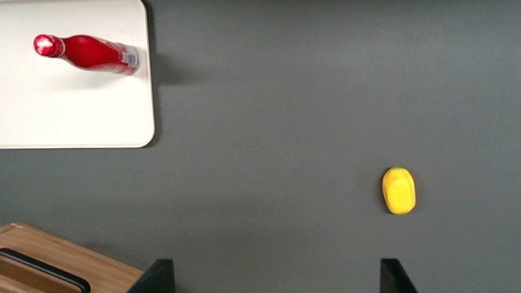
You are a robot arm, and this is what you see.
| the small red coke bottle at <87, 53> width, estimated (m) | 0.046 |
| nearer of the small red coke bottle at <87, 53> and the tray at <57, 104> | small red coke bottle |
